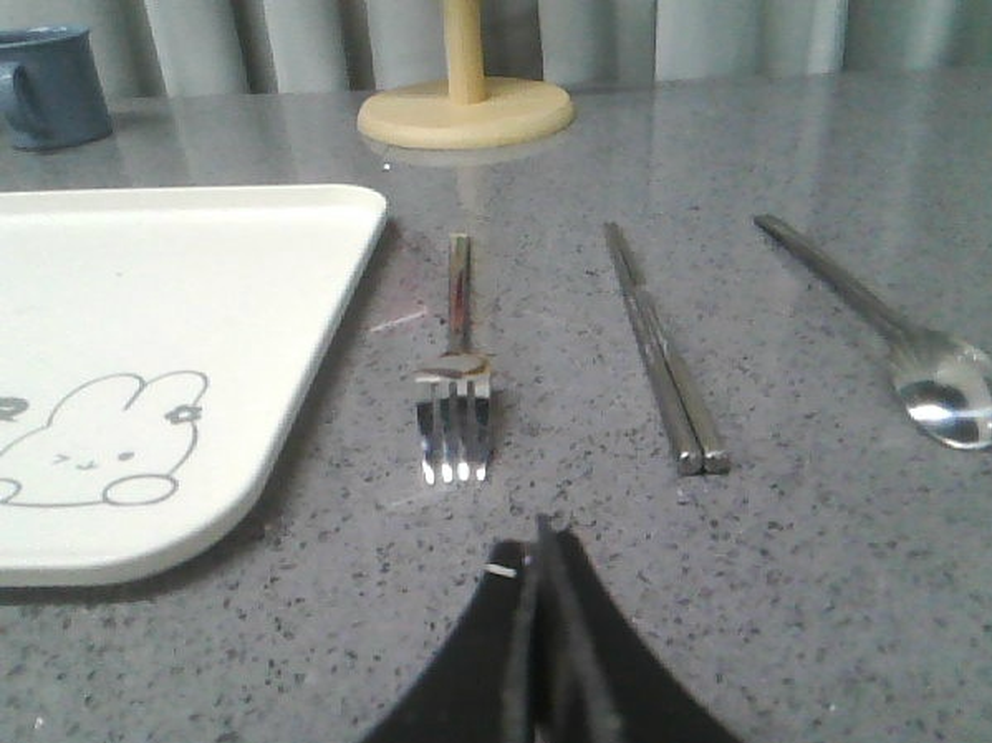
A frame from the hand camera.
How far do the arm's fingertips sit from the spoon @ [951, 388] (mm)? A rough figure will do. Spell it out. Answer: One hundred ninety-two millimetres
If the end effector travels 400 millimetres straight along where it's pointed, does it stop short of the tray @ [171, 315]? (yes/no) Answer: No
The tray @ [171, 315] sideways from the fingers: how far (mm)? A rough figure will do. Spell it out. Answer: One hundred forty-six millimetres to the left
